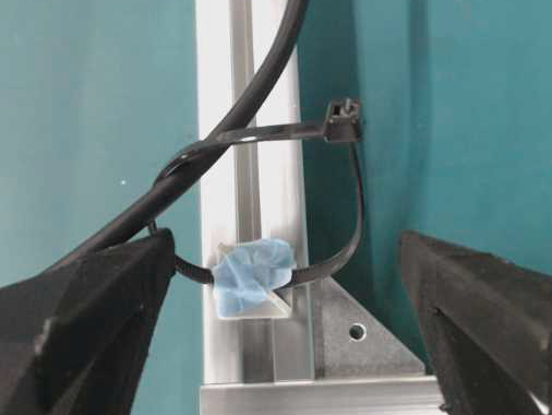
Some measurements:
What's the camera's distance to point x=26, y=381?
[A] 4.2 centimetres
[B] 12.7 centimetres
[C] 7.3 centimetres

C

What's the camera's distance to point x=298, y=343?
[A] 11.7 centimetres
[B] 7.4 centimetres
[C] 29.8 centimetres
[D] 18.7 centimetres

D

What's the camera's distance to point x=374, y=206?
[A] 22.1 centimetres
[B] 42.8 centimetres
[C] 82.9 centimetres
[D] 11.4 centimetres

A

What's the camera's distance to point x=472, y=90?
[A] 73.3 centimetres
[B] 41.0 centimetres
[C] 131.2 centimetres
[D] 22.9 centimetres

D

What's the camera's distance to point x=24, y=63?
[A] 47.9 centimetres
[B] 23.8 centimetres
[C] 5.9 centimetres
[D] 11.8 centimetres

B

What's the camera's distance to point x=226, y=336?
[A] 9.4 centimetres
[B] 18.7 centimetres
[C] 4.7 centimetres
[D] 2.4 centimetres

B

